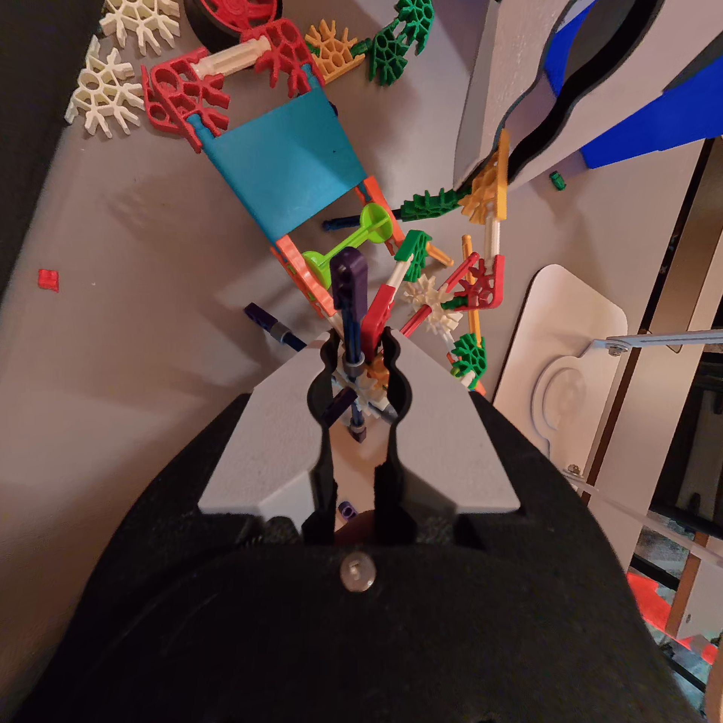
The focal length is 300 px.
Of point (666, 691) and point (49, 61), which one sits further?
point (49, 61)

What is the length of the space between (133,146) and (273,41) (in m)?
0.082

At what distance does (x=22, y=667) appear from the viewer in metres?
0.154

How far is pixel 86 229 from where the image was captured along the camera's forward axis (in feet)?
0.467

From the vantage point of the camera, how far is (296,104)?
4.71 inches

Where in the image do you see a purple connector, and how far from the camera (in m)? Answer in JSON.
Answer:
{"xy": [348, 277], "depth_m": 0.083}

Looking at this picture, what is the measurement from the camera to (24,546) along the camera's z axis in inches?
5.84

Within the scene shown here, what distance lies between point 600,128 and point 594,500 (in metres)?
0.408

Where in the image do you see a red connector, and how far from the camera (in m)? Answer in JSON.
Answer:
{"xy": [377, 313], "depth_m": 0.118}

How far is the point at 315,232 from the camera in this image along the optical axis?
0.612 feet

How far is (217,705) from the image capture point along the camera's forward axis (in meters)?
0.037

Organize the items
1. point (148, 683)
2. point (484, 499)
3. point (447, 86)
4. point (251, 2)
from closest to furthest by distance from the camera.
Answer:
point (148, 683)
point (484, 499)
point (251, 2)
point (447, 86)

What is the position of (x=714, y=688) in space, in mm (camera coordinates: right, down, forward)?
(174, 162, 150)

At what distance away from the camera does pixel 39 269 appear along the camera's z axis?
0.137 metres

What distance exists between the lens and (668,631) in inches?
42.52

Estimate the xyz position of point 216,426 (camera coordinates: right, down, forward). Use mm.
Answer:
(-39, 17, 81)

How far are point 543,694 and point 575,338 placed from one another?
0.332 m

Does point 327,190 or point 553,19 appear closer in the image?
point 553,19

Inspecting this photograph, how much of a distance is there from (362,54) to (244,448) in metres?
0.228
